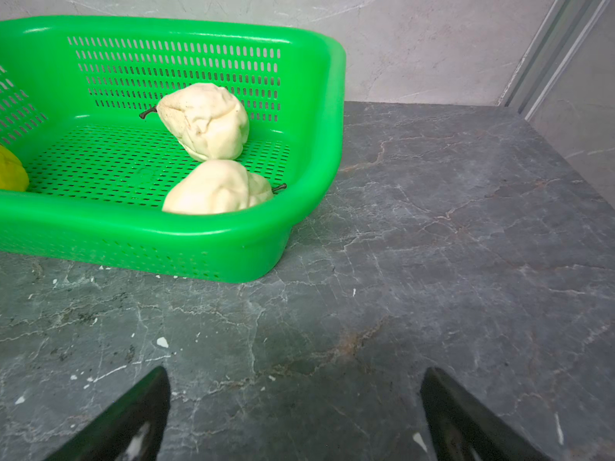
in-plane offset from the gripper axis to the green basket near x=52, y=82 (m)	left 0.30 and up 0.10
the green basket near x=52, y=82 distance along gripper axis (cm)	28
